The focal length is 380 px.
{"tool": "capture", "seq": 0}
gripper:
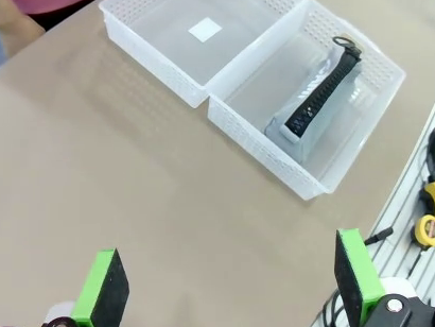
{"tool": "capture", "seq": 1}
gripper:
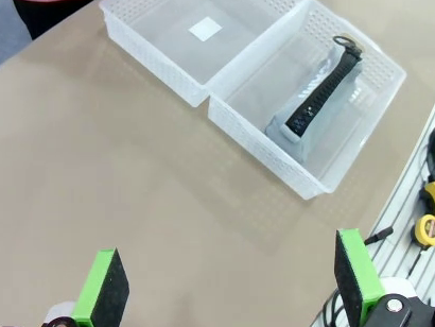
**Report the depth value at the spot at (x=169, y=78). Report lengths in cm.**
54.9

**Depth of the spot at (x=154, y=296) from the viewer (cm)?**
46.2

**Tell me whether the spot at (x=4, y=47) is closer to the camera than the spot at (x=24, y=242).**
No.

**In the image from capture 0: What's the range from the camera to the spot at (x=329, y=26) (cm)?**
63.1

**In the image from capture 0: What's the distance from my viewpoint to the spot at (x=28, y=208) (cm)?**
46.8

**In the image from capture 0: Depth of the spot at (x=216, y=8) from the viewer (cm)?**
65.9

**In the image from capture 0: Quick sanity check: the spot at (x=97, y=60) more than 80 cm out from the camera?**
No.

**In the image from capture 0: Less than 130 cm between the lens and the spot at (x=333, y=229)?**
Yes.

